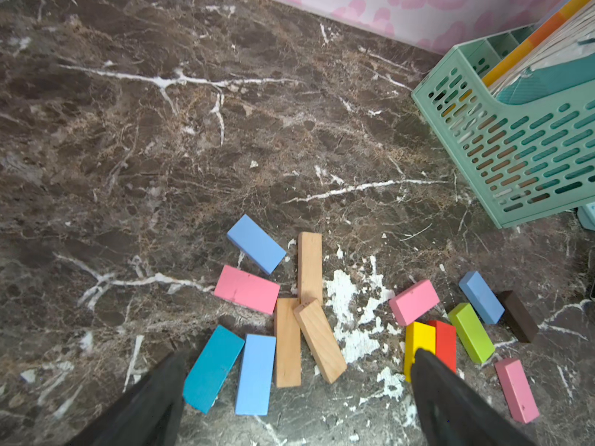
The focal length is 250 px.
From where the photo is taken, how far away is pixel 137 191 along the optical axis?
0.259 metres

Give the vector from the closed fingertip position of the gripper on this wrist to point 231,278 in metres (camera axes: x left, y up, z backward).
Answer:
(0.066, -0.001, -0.151)

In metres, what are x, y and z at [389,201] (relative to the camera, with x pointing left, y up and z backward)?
(-0.130, 0.029, -0.350)

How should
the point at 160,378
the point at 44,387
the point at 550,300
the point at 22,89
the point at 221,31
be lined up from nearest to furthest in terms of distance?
the point at 160,378
the point at 44,387
the point at 22,89
the point at 221,31
the point at 550,300

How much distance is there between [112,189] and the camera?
0.253 m

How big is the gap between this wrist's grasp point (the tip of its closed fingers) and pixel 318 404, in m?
0.196

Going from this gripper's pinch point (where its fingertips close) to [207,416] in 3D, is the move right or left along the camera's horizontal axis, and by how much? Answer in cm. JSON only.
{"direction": "left", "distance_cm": 8.0}

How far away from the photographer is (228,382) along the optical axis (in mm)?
233

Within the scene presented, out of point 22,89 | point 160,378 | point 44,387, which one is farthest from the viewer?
point 22,89

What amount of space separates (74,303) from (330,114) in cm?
35.6

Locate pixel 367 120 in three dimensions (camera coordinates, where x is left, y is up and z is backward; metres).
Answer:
(-0.108, 0.149, -0.385)

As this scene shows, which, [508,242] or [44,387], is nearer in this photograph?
[44,387]

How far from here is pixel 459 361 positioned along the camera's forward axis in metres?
0.310

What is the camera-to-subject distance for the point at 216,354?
0.739 ft

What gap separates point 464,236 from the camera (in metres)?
0.372

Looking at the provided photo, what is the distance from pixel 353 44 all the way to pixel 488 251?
0.387 m

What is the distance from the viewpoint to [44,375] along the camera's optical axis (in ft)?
0.651

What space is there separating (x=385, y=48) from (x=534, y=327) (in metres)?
0.482

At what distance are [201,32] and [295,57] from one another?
135 millimetres

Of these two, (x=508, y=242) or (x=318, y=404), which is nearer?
(x=318, y=404)

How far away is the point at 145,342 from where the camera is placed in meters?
0.224

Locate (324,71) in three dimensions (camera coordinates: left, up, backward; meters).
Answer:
(-0.042, 0.224, -0.390)

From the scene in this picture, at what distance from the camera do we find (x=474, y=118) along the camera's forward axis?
0.368 metres

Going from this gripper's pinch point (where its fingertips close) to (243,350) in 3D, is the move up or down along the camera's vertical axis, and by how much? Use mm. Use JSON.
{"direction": "down", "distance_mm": 66}

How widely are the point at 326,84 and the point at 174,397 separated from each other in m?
0.402

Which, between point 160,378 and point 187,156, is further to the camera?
point 187,156

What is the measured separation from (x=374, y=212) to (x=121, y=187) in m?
0.296
